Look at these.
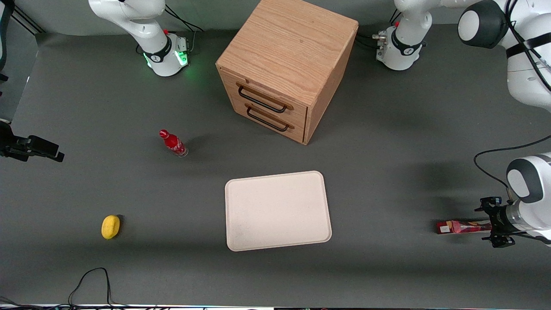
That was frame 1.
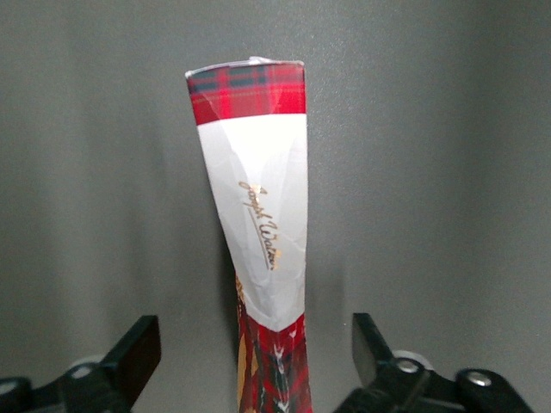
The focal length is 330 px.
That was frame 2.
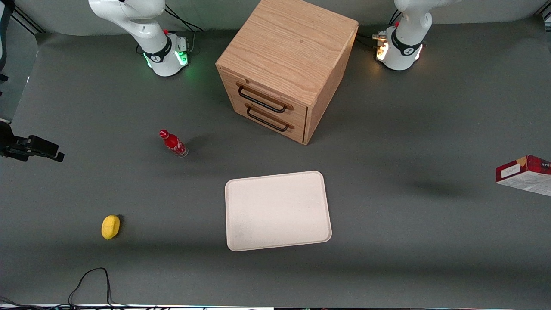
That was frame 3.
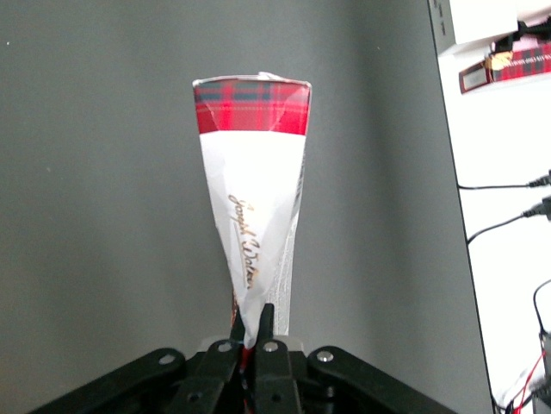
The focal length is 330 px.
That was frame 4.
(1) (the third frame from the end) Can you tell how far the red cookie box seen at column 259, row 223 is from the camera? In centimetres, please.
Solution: About 12cm.
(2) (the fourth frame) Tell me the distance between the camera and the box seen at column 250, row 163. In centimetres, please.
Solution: About 12cm.
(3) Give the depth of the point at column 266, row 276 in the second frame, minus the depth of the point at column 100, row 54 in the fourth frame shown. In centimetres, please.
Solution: -42cm.
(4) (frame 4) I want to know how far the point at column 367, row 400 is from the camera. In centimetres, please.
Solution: About 9cm.
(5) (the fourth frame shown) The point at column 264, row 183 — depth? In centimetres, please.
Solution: About 12cm.
